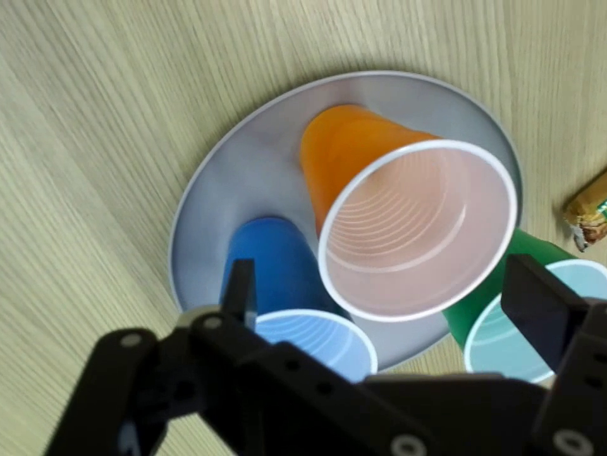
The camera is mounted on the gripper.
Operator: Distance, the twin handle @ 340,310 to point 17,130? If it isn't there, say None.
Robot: None
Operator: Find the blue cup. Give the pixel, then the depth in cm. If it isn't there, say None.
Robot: 283,260, 26 cm
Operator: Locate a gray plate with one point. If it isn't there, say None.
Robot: 257,158
